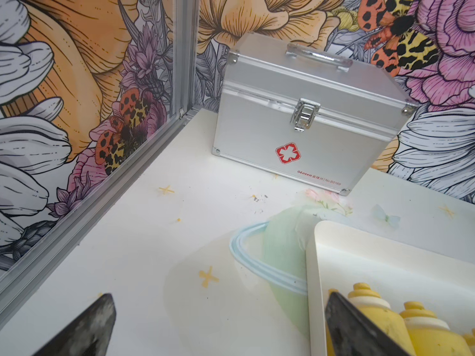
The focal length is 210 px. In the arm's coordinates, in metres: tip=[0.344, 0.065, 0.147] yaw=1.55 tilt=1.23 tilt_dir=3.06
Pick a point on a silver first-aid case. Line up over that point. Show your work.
Silver first-aid case: pixel (313, 109)
Where the gripper would land: (200, 355)
Gap right in the picture ~ 0.129 m
Gap up in the picture ~ 0.240 m
Picture right, in the arm's axes = (cos(yaw), sin(yaw)) = (cos(1.55), sin(1.55)) = (0.021, 1.000)
Picture up, in the arm's axes = (-sin(yaw), cos(yaw)) = (-1.000, 0.021)
Move = gap right * picture right + gap up * picture up = 0.129 * (0.021, 1.000) + 0.240 * (-1.000, 0.021) = (-0.237, 0.134) m
New position = tip + move = (0.344, 0.065) + (-0.237, 0.134) = (0.107, 0.199) m
Length of the move = sqrt((-0.237)**2 + 0.134**2) = 0.272 m
Lined up before the move (within 0.02 m)? 0.272 >= 0.02, so no
